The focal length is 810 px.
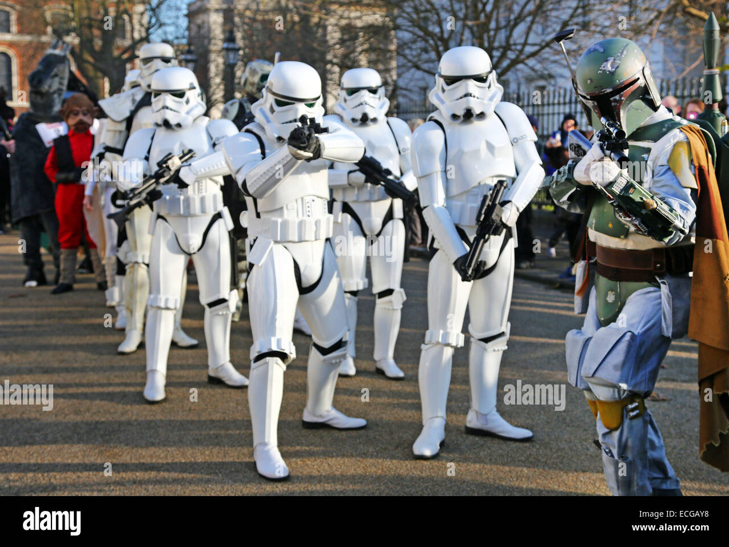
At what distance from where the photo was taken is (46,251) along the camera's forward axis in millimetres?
14064

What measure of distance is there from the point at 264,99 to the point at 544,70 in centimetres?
1239

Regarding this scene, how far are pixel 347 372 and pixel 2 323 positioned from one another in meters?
4.03

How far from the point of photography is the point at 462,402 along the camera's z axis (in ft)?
17.8

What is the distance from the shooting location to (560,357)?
6.42 metres

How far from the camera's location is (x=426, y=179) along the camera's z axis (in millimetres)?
4472

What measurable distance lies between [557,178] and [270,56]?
17392 mm

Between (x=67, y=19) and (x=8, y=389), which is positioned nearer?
(x=8, y=389)

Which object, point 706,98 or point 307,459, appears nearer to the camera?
point 706,98

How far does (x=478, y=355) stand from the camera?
4698 millimetres

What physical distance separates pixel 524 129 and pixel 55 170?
6.42 m

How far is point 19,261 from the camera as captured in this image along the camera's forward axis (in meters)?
12.6

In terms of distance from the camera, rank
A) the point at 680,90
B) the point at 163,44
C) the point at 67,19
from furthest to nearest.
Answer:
the point at 67,19 → the point at 680,90 → the point at 163,44

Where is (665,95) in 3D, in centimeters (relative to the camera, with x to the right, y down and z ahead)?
(439, -259, 1182)

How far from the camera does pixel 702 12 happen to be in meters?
11.6

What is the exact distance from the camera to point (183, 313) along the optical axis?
27.8 ft

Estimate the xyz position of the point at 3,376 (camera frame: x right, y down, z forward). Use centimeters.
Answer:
(-275, 78, 618)

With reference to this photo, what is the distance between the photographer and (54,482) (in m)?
4.14

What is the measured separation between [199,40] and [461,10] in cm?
1288

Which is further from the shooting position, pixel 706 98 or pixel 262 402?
pixel 262 402

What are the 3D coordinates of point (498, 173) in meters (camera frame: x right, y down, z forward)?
(0.74, -0.56, 4.51)

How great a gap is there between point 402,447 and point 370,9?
39.7 feet

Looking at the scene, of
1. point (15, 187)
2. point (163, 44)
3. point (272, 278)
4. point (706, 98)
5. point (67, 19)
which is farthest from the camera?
point (67, 19)
